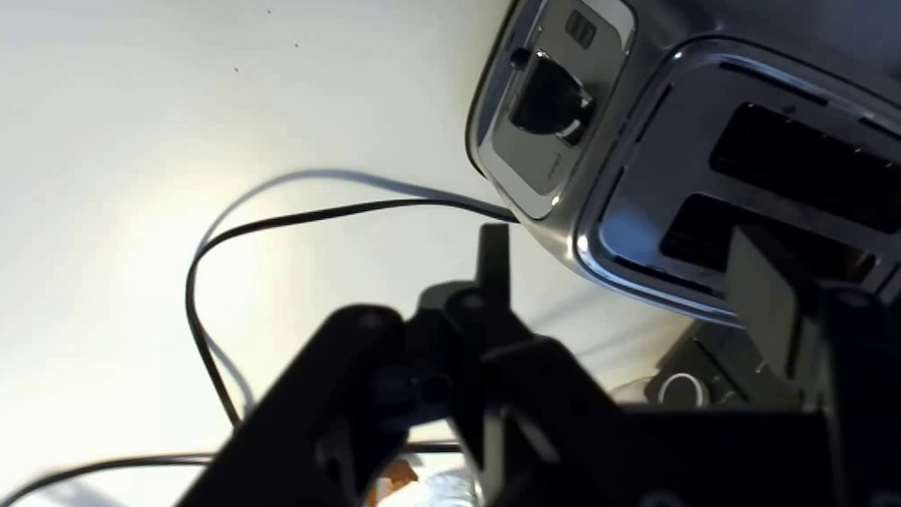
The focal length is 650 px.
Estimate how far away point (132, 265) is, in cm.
46.4
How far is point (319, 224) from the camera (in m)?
0.482
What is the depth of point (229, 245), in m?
0.474
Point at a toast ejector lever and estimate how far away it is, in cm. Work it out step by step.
Pixel: (546, 98)
Endpoints: (521, 88), (589, 114)
Size in the image = √((589 − 521)² + (114 − 88)²) = 73 px
Actual size ≈ 3.7 cm
Depth = focal length × actual size / size in the image = 650 × 3.7 / 73 = 32.9 cm
